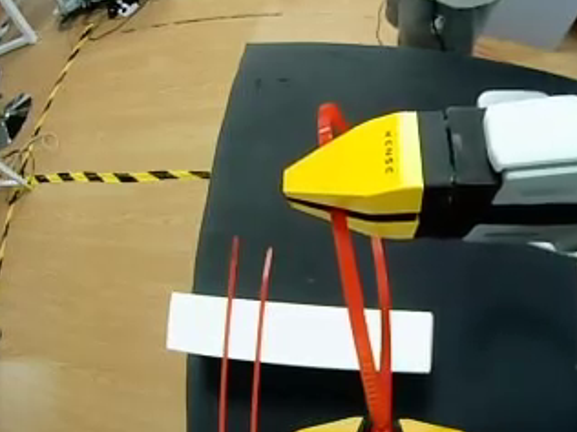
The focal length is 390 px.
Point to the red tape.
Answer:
(356, 287)

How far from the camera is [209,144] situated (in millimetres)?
1526

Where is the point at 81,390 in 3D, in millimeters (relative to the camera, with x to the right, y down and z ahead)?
(-861, 633, 1256)

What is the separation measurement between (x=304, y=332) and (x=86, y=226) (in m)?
1.421

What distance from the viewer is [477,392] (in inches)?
16.40

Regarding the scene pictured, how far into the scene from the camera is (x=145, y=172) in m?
1.528

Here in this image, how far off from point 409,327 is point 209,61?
1.664m

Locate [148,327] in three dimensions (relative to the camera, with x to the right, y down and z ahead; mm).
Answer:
(-521, 379, 1299)

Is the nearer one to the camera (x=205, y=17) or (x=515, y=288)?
(x=515, y=288)

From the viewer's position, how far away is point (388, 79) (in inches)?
23.75

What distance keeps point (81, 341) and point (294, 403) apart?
1239mm

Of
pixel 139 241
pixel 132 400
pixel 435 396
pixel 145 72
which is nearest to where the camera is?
pixel 435 396

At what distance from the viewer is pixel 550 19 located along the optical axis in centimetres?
136.0

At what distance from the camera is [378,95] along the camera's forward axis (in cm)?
59.3

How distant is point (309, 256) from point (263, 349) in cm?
17.0

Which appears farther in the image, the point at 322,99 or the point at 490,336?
the point at 322,99

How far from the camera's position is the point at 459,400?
0.418m

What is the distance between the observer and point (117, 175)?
5.068ft
